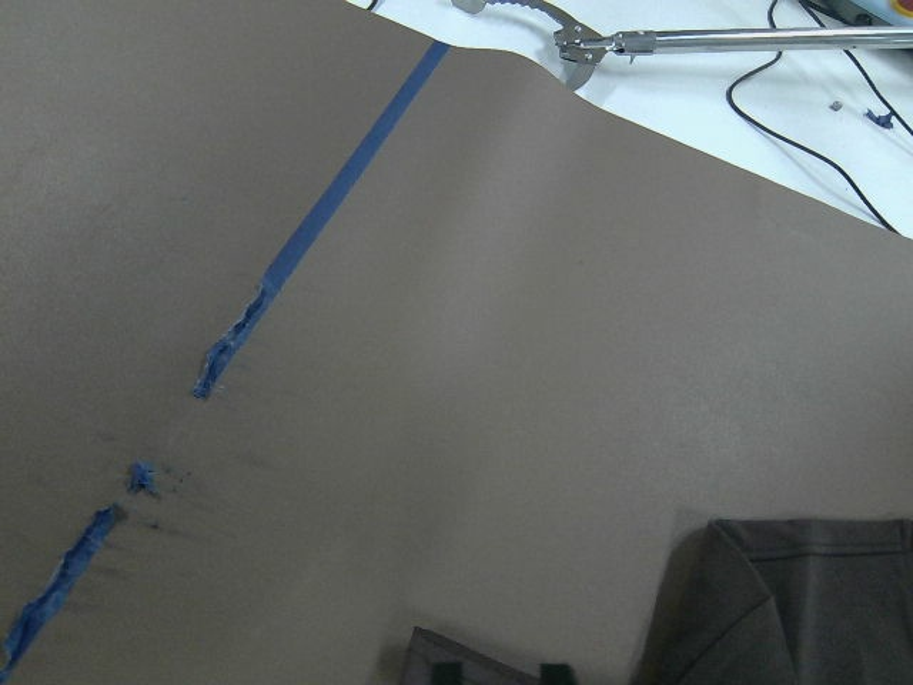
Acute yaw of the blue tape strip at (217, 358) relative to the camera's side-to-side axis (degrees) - 68°
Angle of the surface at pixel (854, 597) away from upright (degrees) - 90°
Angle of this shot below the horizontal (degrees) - 58°
